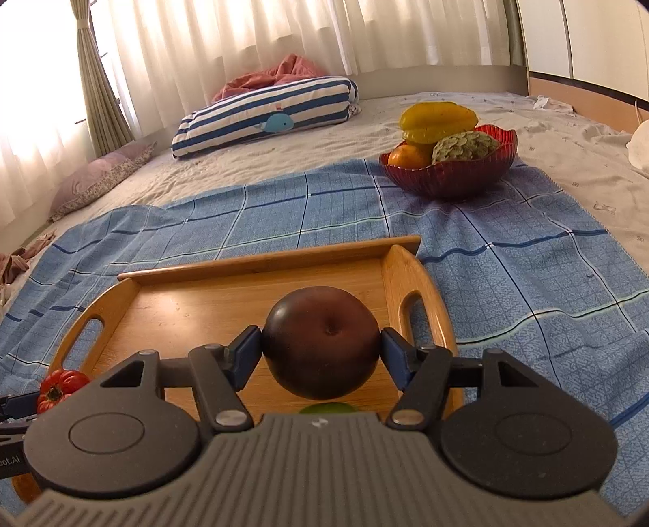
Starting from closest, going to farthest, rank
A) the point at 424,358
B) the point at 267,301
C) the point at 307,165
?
the point at 424,358
the point at 267,301
the point at 307,165

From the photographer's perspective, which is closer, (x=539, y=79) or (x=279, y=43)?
(x=539, y=79)

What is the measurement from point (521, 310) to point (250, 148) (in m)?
0.864

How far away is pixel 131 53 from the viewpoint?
1162mm

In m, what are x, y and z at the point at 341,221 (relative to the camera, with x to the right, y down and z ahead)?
(0.027, -0.048, 0.386)

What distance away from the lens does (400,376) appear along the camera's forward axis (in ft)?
0.322

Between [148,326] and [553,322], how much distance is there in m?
0.374

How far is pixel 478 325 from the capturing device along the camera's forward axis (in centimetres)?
21.1

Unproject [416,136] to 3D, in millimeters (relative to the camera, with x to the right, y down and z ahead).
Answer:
(141, -179, 402)

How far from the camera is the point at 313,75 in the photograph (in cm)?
119.0

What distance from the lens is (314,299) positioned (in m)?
0.134

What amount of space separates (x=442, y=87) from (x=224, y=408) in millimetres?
1636

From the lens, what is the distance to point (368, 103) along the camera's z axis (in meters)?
1.196

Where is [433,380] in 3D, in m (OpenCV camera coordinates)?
(0.030, 0.033, 0.072)

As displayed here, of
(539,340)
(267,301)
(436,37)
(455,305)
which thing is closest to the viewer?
(539,340)

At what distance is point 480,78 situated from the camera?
1.202 meters

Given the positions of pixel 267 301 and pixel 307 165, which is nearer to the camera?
pixel 267 301

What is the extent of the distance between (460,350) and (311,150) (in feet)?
2.054

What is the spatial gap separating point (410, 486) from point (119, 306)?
1.220 ft

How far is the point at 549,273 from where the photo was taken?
9.05 inches

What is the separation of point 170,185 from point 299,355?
794mm

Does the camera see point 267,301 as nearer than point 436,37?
Yes

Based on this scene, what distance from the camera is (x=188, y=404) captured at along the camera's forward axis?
178mm
